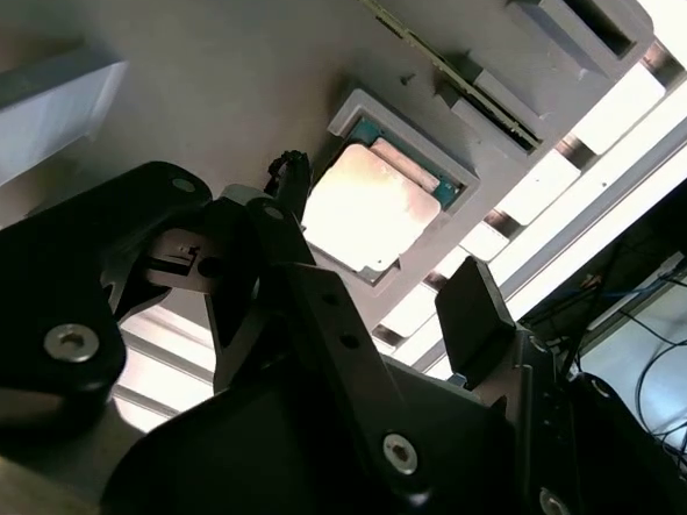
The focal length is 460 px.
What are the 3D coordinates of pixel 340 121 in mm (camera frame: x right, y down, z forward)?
(-1, -46, 155)

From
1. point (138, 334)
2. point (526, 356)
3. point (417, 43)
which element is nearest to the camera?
point (526, 356)

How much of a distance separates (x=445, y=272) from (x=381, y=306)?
0.110 feet

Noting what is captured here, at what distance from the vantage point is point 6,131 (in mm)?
114

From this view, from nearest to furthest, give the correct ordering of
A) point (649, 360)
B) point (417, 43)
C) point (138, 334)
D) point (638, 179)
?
point (417, 43)
point (638, 179)
point (138, 334)
point (649, 360)

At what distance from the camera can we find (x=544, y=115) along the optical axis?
0.16 metres

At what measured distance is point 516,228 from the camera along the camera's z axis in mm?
200

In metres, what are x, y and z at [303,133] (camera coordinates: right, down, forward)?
(-0.015, -0.046, 0.171)

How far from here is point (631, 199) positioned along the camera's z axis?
18.9cm

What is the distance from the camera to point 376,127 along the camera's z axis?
0.16 meters

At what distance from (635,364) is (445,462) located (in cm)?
139.3

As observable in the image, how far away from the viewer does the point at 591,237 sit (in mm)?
199

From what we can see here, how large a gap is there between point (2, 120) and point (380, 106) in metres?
0.10

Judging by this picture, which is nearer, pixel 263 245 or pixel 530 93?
pixel 263 245

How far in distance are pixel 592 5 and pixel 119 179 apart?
13.1 cm

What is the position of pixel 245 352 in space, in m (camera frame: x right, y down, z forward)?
(-0.021, 0.021, 0.099)

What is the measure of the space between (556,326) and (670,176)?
1088mm

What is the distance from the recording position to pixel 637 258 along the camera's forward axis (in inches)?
45.44

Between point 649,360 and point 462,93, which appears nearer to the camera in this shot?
point 462,93

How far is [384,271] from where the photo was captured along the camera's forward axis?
0.19 meters

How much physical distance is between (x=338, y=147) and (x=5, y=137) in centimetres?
10.2

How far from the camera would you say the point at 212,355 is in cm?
24.3

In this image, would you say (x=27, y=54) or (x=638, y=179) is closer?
(x=27, y=54)
